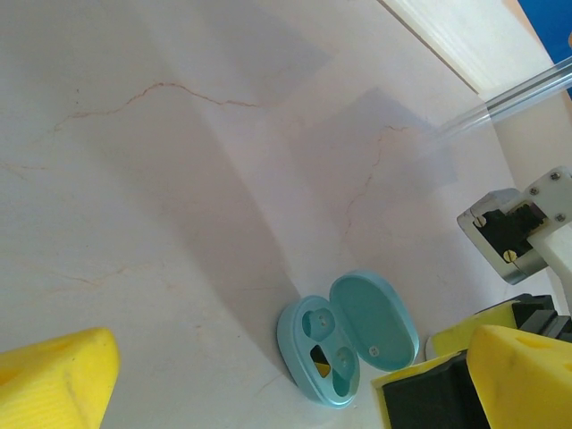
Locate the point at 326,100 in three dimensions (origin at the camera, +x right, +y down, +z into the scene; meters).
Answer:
(0.035, -0.098, 0.303)

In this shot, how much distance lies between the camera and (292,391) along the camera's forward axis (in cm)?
18.1

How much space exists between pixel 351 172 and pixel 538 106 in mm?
678

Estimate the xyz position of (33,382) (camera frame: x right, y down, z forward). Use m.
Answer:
(-0.048, 0.032, 0.066)

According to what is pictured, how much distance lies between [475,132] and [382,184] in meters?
0.394

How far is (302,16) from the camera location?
32.7cm

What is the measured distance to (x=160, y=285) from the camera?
154 mm

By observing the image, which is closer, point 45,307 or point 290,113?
point 45,307

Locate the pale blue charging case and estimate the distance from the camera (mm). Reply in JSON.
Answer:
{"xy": [344, 336], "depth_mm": 195}

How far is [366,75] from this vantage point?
38.0cm

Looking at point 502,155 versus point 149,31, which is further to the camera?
point 502,155

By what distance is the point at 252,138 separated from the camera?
22.6cm

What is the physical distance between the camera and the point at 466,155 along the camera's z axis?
1.731ft

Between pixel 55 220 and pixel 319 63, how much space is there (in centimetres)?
25.9

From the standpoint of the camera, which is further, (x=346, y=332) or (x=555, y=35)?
(x=555, y=35)

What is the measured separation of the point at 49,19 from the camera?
161mm

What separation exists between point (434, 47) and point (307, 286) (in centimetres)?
57.7

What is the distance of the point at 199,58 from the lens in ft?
0.715
